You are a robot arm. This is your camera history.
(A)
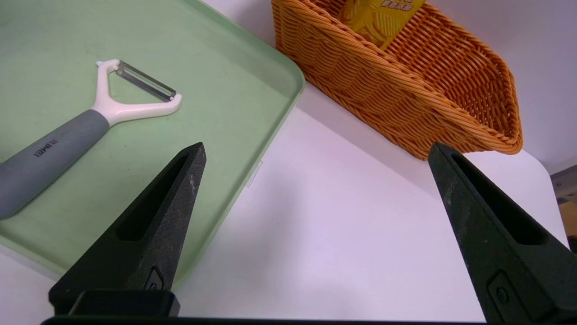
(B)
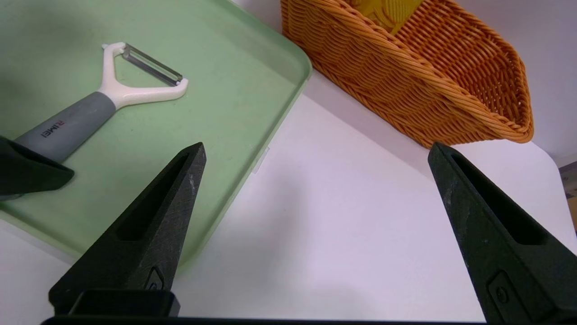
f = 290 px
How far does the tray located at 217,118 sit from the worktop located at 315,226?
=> roughly 118 mm
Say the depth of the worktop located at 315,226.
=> roughly 230 mm
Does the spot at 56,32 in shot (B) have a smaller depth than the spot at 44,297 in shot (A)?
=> no
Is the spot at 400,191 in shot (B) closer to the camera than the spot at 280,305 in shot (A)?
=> no
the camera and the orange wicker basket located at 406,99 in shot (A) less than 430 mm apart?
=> yes
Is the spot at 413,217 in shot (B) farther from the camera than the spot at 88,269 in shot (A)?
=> yes
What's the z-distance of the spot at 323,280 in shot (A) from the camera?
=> roughly 219 mm
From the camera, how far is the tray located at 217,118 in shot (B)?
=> roughly 241 mm
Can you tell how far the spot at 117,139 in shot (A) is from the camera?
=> roughly 209 mm
